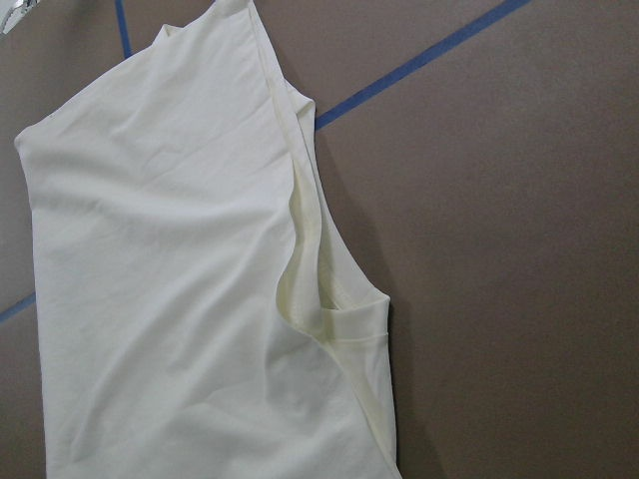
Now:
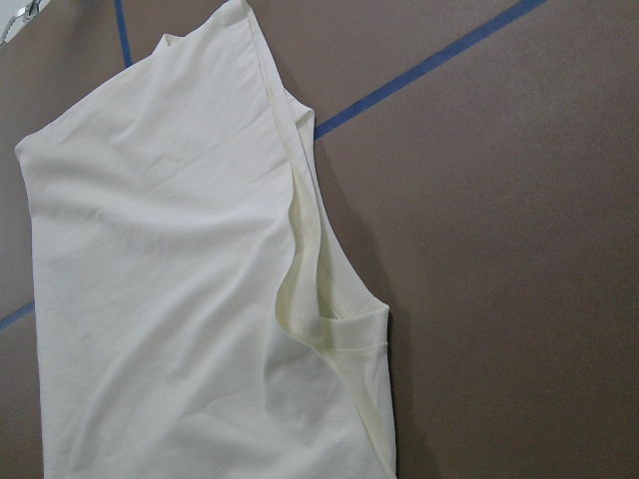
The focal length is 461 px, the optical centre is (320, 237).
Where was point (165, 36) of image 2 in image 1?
[164, 27]
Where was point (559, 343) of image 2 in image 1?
[559, 333]
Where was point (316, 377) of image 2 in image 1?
[316, 368]
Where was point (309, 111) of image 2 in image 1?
[309, 102]
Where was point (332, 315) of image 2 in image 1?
[333, 306]
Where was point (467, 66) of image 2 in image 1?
[469, 56]
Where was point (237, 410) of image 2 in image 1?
[238, 401]
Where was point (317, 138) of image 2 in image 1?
[317, 129]
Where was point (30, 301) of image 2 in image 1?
[31, 293]
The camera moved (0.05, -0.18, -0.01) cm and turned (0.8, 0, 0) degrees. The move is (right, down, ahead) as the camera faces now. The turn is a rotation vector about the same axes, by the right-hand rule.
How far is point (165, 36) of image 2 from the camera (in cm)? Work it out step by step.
Match in image 1: (164, 27)
Lens distortion: small
Corrected for the turn = (164, 27) rotated by (-0.8, 0, 0) degrees = (165, 35)
Shift in y = 35 - 36 = -1 px, too small to triangulate
Depth ~ 47.0 cm
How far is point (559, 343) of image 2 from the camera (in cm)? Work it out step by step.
Match in image 1: (559, 333)
Lens distortion: small
Corrected for the turn = (559, 333) rotated by (-0.8, 0, 0) degrees = (560, 340)
Shift in y = 340 - 343 = -3 px, too small to triangulate
Depth ~ 24.6 cm
